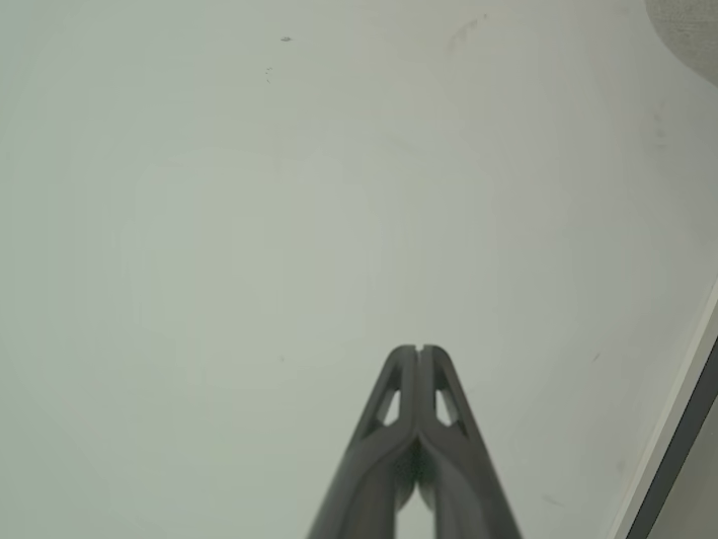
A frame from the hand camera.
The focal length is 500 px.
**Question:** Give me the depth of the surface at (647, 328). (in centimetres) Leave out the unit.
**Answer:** 59.4

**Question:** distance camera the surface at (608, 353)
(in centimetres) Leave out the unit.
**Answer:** 61.1

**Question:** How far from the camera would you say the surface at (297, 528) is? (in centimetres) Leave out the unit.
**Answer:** 75.8

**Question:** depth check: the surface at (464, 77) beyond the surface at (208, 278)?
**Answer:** No

